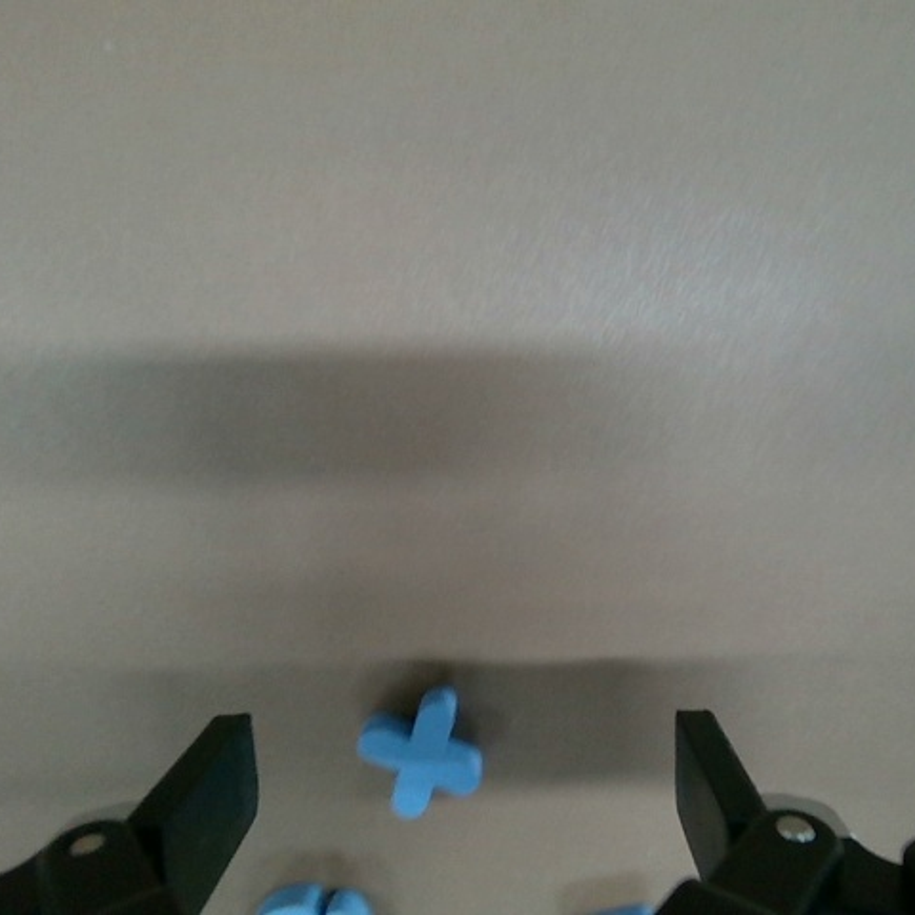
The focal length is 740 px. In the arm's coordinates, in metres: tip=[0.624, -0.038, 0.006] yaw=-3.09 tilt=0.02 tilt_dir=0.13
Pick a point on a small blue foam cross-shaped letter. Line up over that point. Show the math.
Small blue foam cross-shaped letter: pixel (420, 750)
Where the gripper would land: (468, 704)
Offset right in the image ≈ -0.010 m
Offset up in the image ≈ -0.007 m
Image right, in the arm's axes = (cos(yaw), sin(yaw)) = (cos(-3.09), sin(-3.09)) = (-0.999, -0.052)
Image up, in the arm's axes = (-sin(yaw), cos(yaw)) = (0.052, -0.999)
Move = offset right × image right + offset up × image up = -0.010 × (-0.999, -0.052) + (-0.007) × (0.052, -0.999) = (0.010, 0.008) m
New position = tip + move = (0.624, -0.038) + (0.010, 0.008) = (0.634, -0.030) m
Distance to move = √(0.010² + 0.008²) = 0.013 m
Lined up before the move (within 0.02 m)? 0.013 < 0.02, so yes
